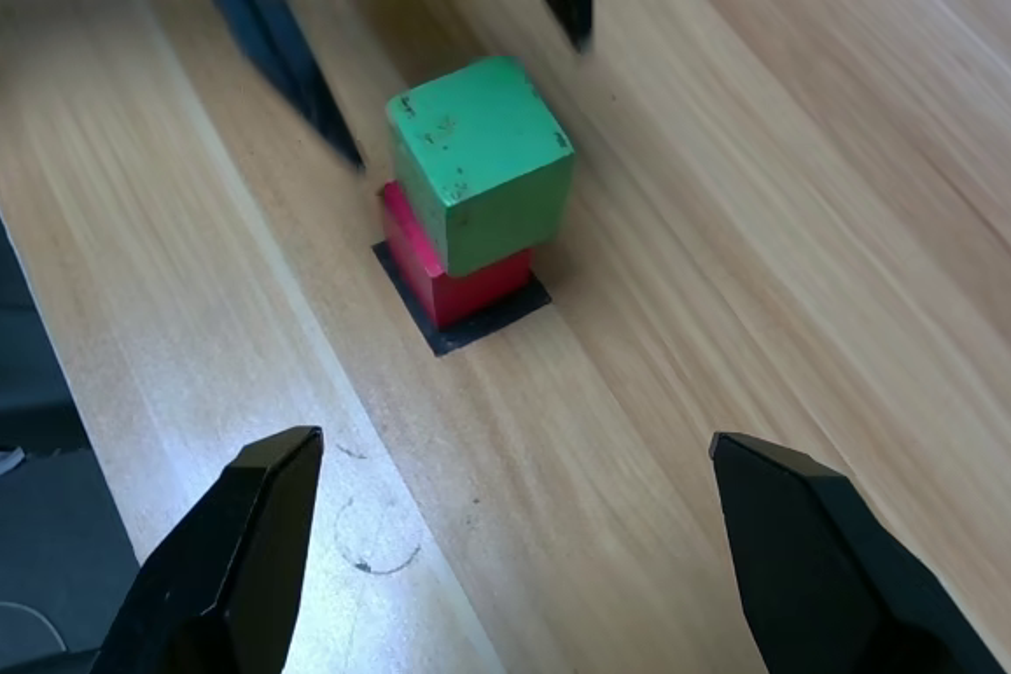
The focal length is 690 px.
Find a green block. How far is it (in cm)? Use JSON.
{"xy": [481, 153], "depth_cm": 19.0}
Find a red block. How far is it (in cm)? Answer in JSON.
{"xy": [452, 298], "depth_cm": 23.7}
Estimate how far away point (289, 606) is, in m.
0.105
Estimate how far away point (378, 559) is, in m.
0.228
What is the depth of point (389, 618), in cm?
22.2
